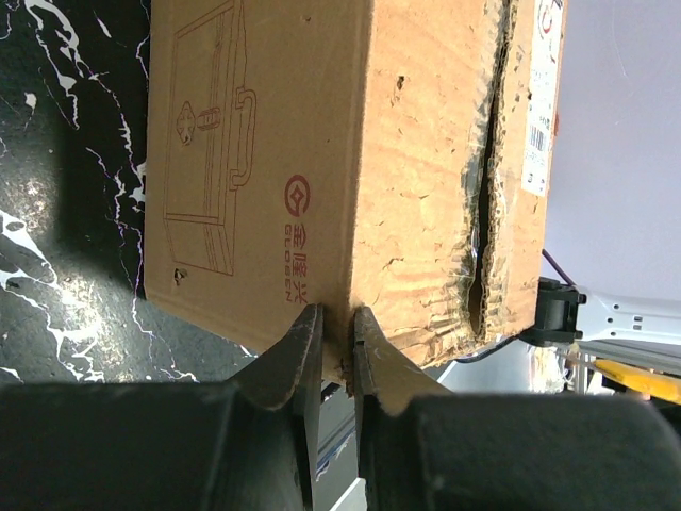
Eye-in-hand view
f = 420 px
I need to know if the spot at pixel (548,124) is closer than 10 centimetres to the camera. No
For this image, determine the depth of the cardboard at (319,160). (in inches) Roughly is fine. It's 6 inches away.
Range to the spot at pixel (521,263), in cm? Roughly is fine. Its depth is about 24 centimetres.
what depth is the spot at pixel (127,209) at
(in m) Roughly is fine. Around 0.25 metres.
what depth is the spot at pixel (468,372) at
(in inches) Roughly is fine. The camera is 26 inches from the spot at pixel (468,372).
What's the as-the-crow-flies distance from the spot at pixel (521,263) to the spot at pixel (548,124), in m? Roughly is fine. Roughly 0.09 metres in a straight line.
